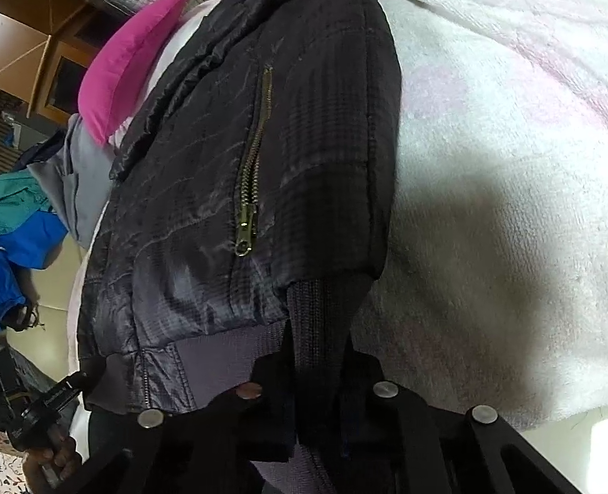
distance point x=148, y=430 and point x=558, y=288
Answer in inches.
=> 4.8 in.
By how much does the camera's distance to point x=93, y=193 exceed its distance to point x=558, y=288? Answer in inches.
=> 24.1 in.
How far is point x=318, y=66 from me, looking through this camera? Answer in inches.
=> 5.0 in.
